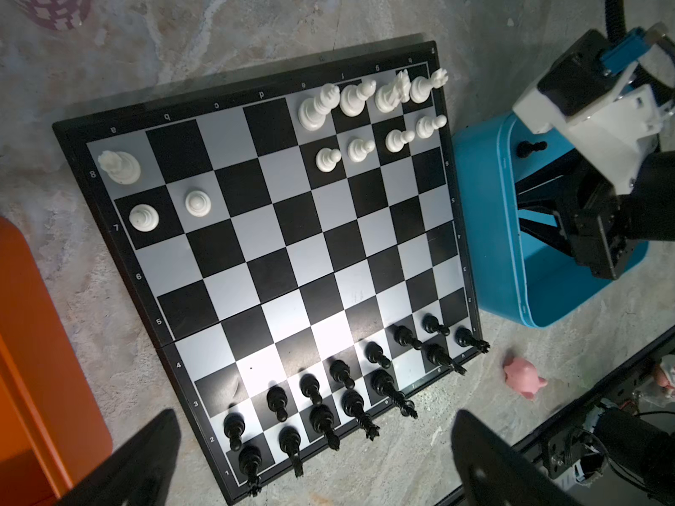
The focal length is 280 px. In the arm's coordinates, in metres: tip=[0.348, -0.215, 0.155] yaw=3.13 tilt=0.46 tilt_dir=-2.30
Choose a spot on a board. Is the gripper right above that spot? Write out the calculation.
Board: pixel (319, 259)
Spot straight below the gripper: (258, 310)
Offset right in the picture ≈ 0.049 m
Offset up in the picture ≈ 0.035 m
Picture right, in the arm's axes = (cos(yaw), sin(yaw)) = (cos(3.13), sin(3.13)) = (-1.000, 0.012)
Picture up, in the arm's axes = (-sin(yaw), cos(yaw)) = (-0.012, -1.000)
Move = offset right × picture right + offset up × picture up = 0.049 × (-1.000, 0.012) + 0.035 × (-0.012, -1.000) = (-0.049, -0.034) m
Target = tip + move = (0.348, -0.215) + (-0.049, -0.034) = (0.299, -0.249) m
Length of the move = √((-0.049)² + (-0.034)²) = 0.060 m
Lined up (within 0.02 m)? 0.060 ≥ 0.02, so no
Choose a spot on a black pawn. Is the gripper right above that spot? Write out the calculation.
Black pawn: pixel (276, 396)
Spot straight below the gripper: (258, 310)
Offset right in the picture ≈ 0.013 m
Offset up in the picture ≈ -0.066 m
Picture right, in the arm's axes = (cos(yaw), sin(yaw)) = (cos(3.13), sin(3.13)) = (-1.000, 0.012)
Picture up, in the arm's axes = (-sin(yaw), cos(yaw)) = (-0.012, -1.000)
Move = offset right × picture right + offset up × picture up = 0.013 × (-1.000, 0.012) + (-0.066) × (-0.012, -1.000) = (-0.012, 0.066) m
Target = tip + move = (0.348, -0.215) + (-0.012, 0.066) = (0.336, -0.149) m
Length of the move = √((-0.012)² + 0.066²) = 0.067 m
Lined up (within 0.02 m)? 0.067 ≥ 0.02, so no
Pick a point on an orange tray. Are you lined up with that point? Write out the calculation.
Orange tray: pixel (12, 399)
Spot straight below the gripper: (258, 310)
Offset right in the picture ≈ -0.126 m
Offset up in the picture ≈ -0.019 m
Picture right, in the arm's axes = (cos(yaw), sin(yaw)) = (cos(3.13), sin(3.13)) = (-1.000, 0.012)
Picture up, in the arm's axes = (-sin(yaw), cos(yaw)) = (-0.012, -1.000)
Move = offset right × picture right + offset up × picture up = -0.126 × (-1.000, 0.012) + (-0.019) × (-0.012, -1.000) = (0.126, 0.017) m
Target = tip + move = (0.348, -0.215) + (0.126, 0.017) = (0.474, -0.198) m
Length of the move = √(0.126² + 0.017²) = 0.127 m
Lined up (within 0.02 m)? 0.127 ≥ 0.02, so no
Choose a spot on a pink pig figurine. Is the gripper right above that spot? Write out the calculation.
Pink pig figurine: pixel (524, 382)
Spot straight below the gripper: (258, 310)
Offset right in the picture ≈ 0.296 m
Offset up in the picture ≈ -0.107 m
Picture right, in the arm's axes = (cos(yaw), sin(yaw)) = (cos(3.13), sin(3.13)) = (-1.000, 0.012)
Picture up, in the arm's axes = (-sin(yaw), cos(yaw)) = (-0.012, -1.000)
Move = offset right × picture right + offset up × picture up = 0.296 × (-1.000, 0.012) + (-0.107) × (-0.012, -1.000) = (-0.295, 0.111) m
Target = tip + move = (0.348, -0.215) + (-0.295, 0.111) = (0.053, -0.104) m
Length of the move = √((-0.295)² + 0.111²) = 0.315 m
Lined up (within 0.02 m)? 0.315 ≥ 0.02, so no
